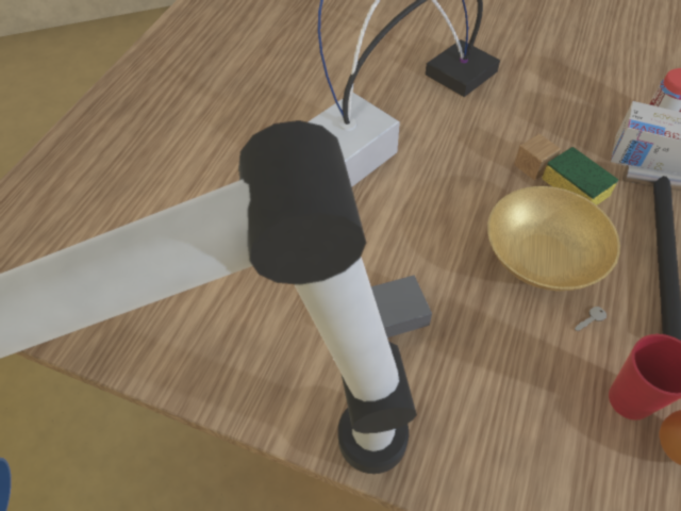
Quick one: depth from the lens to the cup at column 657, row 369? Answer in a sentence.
The cup at column 657, row 369 sits about 71.2 cm away.
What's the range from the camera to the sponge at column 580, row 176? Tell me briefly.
91.0 cm, roughly.
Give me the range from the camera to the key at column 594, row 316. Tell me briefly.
80.6 cm, roughly.
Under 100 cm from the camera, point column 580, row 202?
yep
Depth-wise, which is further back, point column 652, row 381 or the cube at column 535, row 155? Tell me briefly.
The cube at column 535, row 155, I'd say.
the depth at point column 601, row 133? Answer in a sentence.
I'd say 101.8 cm.
